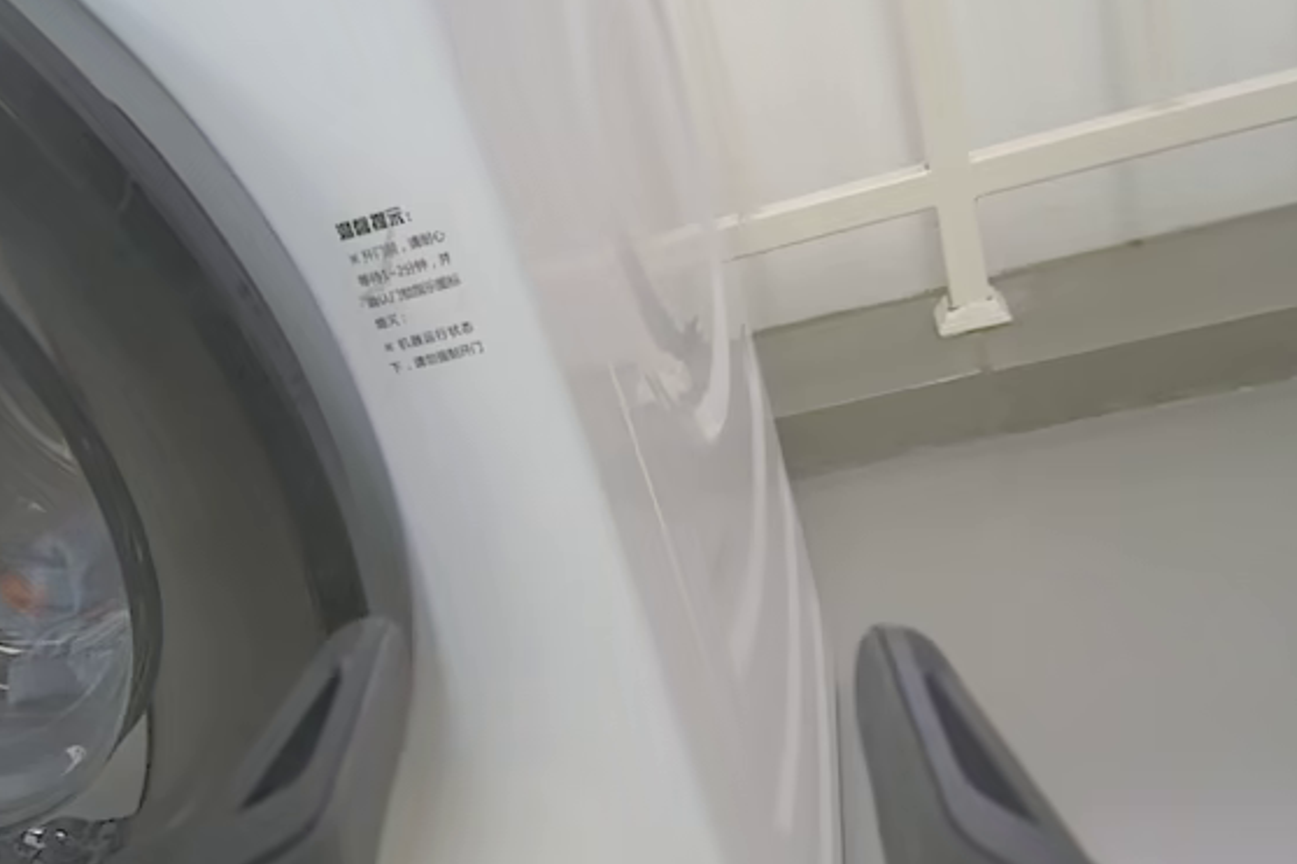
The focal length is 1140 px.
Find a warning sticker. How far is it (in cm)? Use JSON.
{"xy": [406, 278], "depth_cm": 32.4}
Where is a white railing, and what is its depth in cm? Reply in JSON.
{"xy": [965, 166], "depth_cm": 115.7}
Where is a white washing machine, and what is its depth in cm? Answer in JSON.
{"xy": [87, 329], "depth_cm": 31.1}
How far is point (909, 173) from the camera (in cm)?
117.2
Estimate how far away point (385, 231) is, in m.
0.32
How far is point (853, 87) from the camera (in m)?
1.17
